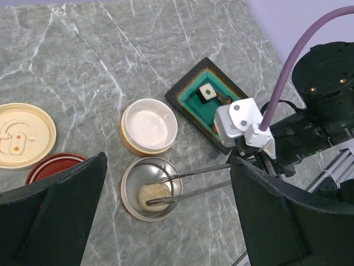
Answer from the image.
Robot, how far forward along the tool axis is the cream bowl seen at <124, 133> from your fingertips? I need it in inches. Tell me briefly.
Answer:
About 7.1 in.
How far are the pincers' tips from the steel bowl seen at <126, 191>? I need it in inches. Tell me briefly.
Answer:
10.9 in from the fingertips.
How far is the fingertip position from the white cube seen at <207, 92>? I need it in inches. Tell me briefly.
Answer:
Around 16.9 in, I'd say.
